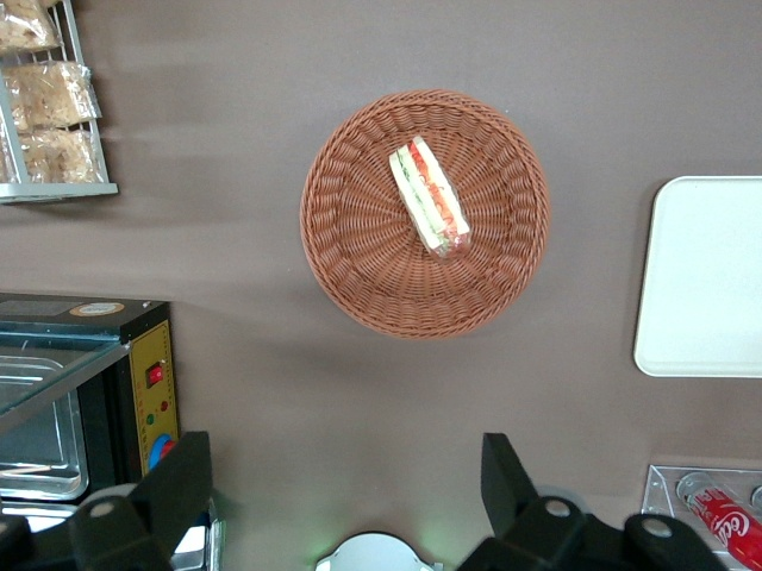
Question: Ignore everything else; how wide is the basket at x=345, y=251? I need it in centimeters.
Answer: 29.1 cm.

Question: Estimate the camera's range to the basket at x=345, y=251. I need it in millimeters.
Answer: 599 mm.

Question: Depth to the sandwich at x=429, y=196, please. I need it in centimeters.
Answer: 49.6 cm.

